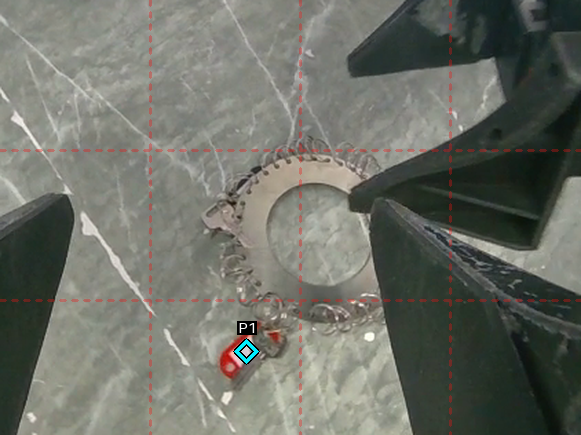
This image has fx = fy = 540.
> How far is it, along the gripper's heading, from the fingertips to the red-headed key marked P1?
approximately 5.3cm
